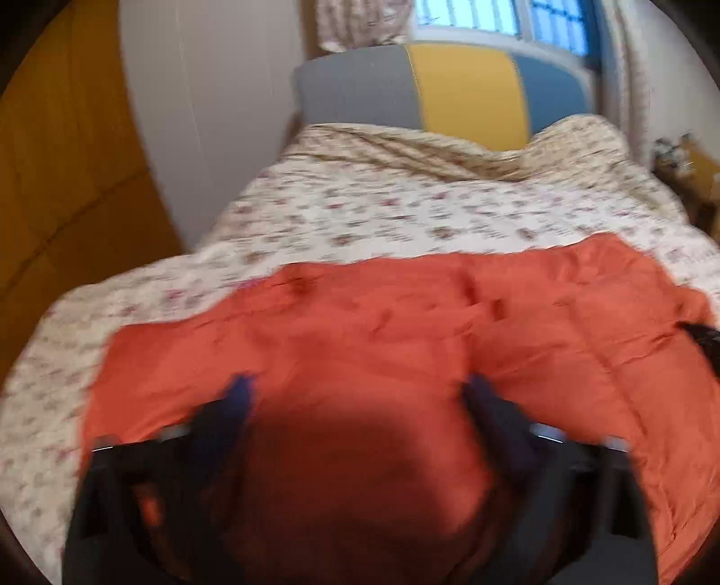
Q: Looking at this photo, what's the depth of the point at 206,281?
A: 10.6 inches.
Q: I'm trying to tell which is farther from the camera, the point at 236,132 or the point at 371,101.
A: The point at 236,132.
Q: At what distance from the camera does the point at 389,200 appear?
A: 19.4 inches.
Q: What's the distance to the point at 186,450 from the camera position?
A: 2.4 inches.
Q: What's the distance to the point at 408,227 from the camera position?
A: 11.3 inches.
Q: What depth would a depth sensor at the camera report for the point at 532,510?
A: 1.6 inches.
